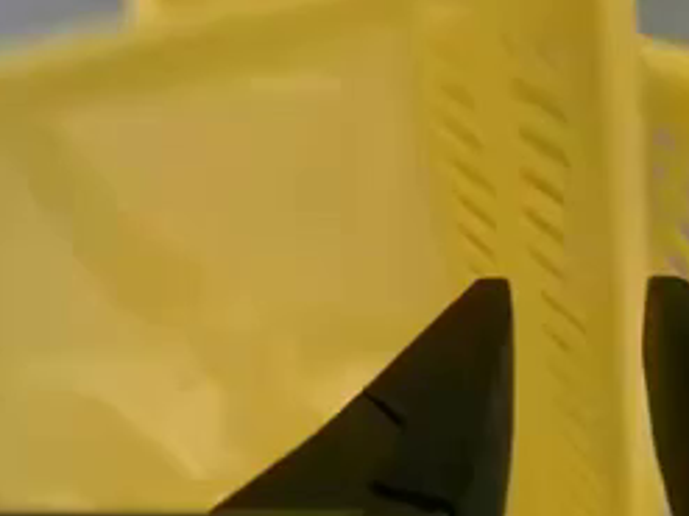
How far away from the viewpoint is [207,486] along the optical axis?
220 mm

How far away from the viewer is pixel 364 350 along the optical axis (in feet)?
0.663

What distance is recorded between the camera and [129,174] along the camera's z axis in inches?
8.43

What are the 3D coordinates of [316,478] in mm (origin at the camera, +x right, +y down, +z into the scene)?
(-2, 15, 65)

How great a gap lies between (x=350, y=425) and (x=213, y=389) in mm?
153

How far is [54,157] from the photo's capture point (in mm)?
219

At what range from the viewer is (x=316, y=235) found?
19.8 centimetres

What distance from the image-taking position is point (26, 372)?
0.240 meters

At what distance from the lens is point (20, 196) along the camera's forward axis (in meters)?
0.224

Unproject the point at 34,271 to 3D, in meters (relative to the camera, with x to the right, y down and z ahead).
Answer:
(-0.070, 0.003, 0.230)

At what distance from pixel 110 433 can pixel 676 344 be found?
175mm

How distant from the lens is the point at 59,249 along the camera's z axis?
0.741 feet

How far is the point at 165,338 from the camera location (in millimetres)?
226

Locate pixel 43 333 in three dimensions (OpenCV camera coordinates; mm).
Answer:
(-70, 17, 235)
